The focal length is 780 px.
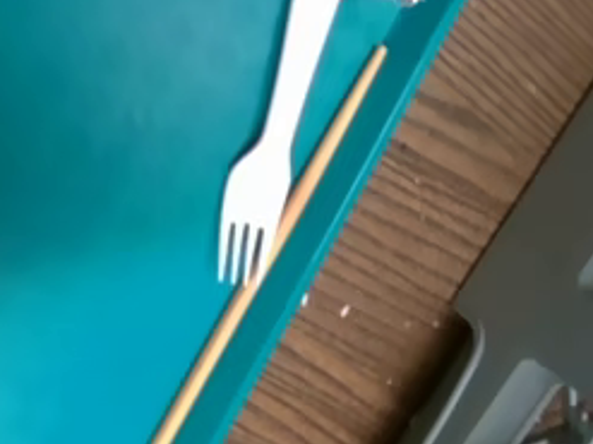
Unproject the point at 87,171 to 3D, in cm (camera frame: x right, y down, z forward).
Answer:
(-7.9, -1.9, 29.2)

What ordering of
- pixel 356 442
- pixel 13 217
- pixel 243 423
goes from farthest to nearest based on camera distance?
1. pixel 356 442
2. pixel 243 423
3. pixel 13 217

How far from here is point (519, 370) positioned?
31.6cm

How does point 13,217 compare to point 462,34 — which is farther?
point 462,34

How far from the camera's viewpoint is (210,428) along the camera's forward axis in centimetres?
32.6

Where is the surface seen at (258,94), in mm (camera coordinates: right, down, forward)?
(-16, -48, 306)

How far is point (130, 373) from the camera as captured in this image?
1.045ft

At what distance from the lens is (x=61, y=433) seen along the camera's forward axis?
0.314m

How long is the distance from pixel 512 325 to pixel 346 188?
0.091 m

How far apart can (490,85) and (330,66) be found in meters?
0.075

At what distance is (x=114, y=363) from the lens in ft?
1.032

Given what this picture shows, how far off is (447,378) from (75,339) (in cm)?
17.1

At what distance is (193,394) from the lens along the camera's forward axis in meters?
0.326

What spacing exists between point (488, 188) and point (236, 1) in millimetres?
139

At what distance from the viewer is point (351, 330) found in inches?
13.87

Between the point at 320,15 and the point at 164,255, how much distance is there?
0.109m

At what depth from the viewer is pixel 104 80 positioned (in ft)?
0.935

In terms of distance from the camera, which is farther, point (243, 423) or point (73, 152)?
point (243, 423)

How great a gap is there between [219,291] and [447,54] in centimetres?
13.4

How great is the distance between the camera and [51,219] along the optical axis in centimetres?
29.1

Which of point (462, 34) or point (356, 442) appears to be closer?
point (462, 34)

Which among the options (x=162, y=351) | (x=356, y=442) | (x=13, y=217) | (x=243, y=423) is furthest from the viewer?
(x=356, y=442)

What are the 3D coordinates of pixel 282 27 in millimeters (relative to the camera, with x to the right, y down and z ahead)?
(-6, -72, 302)
